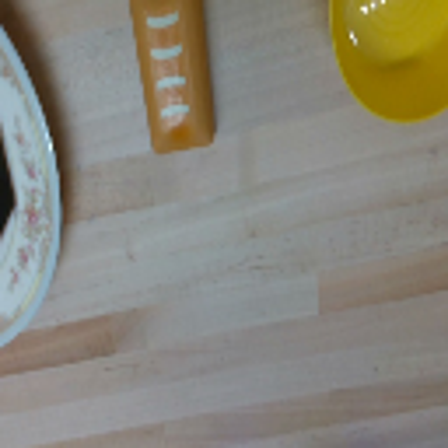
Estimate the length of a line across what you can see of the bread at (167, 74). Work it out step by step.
Physical size ≈ 4.7 cm
Edge pixels: (141, 78), (207, 68)
Size in the image = √((207 - 141)² + (78 - 68)²) = 67 px
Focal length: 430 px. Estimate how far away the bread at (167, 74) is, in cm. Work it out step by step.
Depth = focal length × physical size / size in the image = 430 × 4.7 / 67 = 30.2 cm
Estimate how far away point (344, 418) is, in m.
0.455
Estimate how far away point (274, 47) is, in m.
0.326
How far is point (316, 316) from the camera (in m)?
0.412
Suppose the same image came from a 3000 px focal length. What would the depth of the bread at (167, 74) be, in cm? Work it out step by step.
Depth = focal length × physical size / size in the image = 3000 × 4.7 / 67 = 210.4 cm
